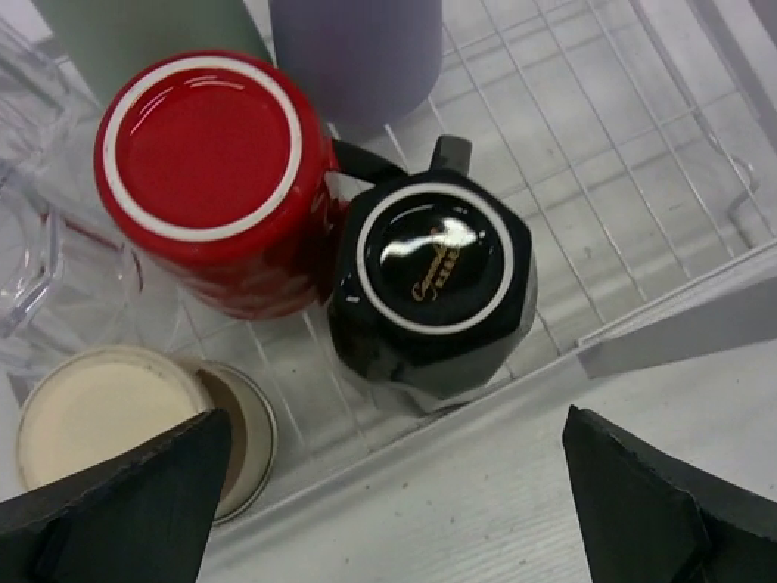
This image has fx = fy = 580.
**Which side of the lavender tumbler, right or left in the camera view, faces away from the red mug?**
right

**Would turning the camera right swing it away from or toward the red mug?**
away from

